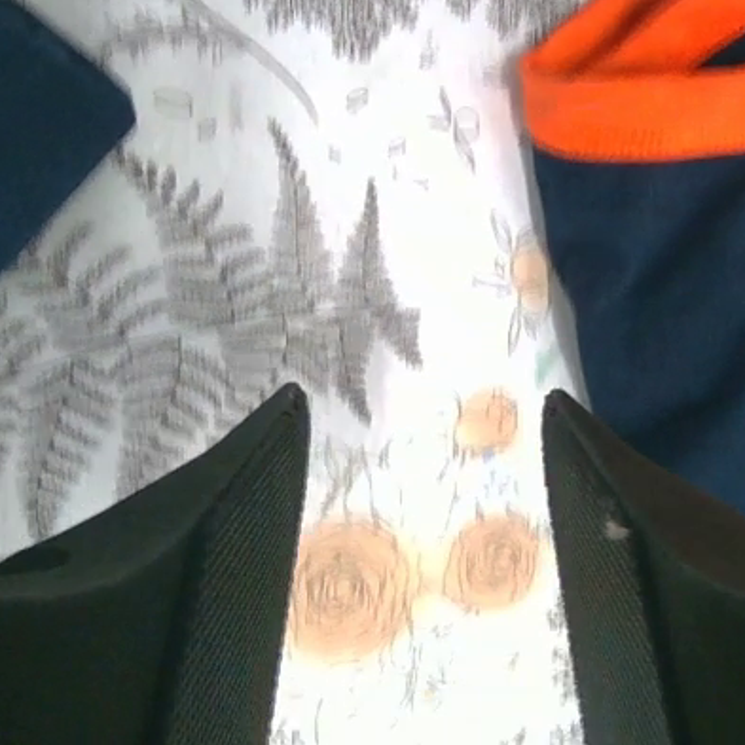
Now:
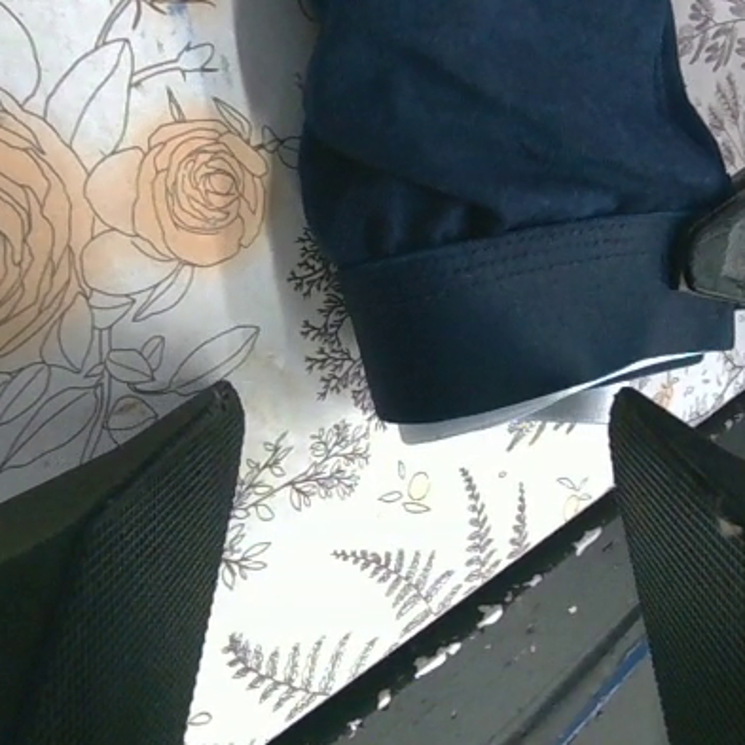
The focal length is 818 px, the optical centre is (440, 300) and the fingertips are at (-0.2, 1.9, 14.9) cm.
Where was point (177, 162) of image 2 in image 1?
[476, 543]
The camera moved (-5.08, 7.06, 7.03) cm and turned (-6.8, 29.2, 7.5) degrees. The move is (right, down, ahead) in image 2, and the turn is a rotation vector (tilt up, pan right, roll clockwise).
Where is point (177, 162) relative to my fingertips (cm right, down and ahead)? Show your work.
In image 1: (476, 543)
Lens distortion: small
With the camera's turn undone = (476, 543) rotated by (6.8, -29.2, -7.5) degrees = (65, 480)
Disparity in y = 480 - 162 = 318 px
Pixels from centre = 480 - 300 = 180 px
Depth = (focal length * move down - pixels from centre * move ahead) / disparity = (818 * 7.06 - 180 * 7.03) / 318 = (5775.08 - 1265.4) / 318 = 4509.68 / 318 = 14.2 cm
Right of the camera = (x - centre x) * depth / focal length = (177 - 440) * 14.2 / 818 = -4.6 cm
Down from the camera = (y - centre y) * depth / focal length = (162 - 300) * 14.2 / 818 = -2.4 cm
From the fingertips = (right, down, depth) - fingertips = (-4.6, -2.4, 14.2) - (-0.2, 1.9, 14.9) = (-4.4, -4.3, -0.7) cm
Would the fingertips close on that exact spot? no
